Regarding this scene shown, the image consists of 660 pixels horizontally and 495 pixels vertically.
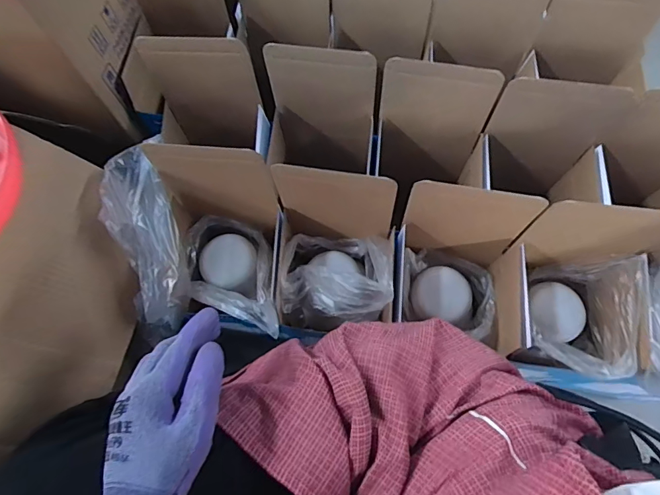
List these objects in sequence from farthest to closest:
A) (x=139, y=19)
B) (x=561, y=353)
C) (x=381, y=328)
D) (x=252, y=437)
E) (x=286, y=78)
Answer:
(x=139, y=19) → (x=286, y=78) → (x=561, y=353) → (x=381, y=328) → (x=252, y=437)

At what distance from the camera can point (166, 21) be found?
0.68 m

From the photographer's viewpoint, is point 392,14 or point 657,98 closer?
point 657,98

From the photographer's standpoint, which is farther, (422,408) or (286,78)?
(286,78)

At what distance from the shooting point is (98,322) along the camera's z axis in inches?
21.97

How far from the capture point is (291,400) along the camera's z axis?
1.151 feet

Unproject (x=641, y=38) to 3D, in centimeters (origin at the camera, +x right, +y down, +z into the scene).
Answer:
(41.2, -27.7, 57.5)

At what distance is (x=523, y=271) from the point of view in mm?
505

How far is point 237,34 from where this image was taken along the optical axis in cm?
67.9

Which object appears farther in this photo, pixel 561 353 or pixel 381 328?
pixel 561 353

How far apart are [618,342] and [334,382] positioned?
37.1 cm

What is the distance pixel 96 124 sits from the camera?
0.68 m

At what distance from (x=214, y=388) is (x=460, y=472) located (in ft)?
0.62

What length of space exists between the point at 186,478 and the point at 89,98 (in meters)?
0.55

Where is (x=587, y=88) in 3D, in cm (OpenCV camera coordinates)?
(28.3, -17.4, 47.7)

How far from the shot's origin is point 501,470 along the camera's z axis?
31.4cm

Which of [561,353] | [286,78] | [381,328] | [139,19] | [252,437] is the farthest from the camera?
[139,19]

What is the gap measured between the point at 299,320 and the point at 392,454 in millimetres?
260

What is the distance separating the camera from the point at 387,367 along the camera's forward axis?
36.3 cm

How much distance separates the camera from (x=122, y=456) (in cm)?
28.6

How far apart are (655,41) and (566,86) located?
2.461ft

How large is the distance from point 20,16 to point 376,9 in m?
0.44

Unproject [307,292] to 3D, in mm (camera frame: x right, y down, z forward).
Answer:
(-29, 58, 563)
